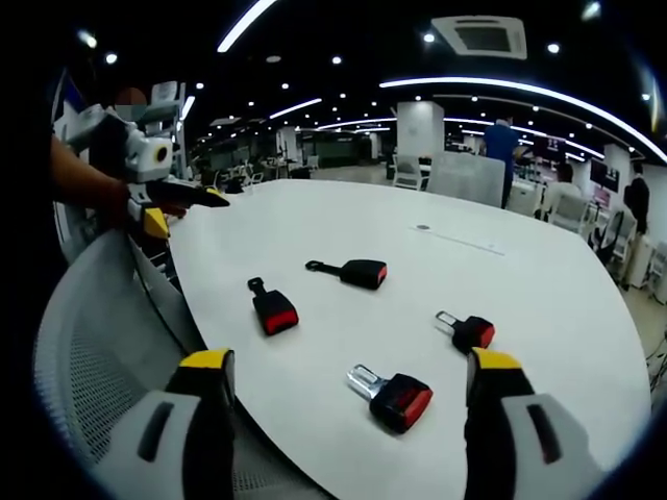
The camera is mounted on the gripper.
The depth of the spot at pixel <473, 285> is 34.4 centimetres.
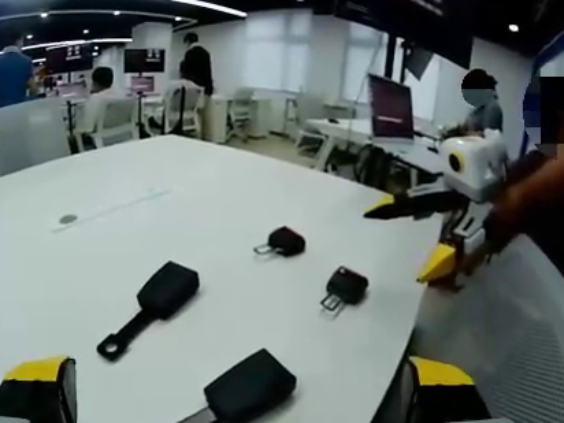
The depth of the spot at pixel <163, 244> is 43.7 centimetres.
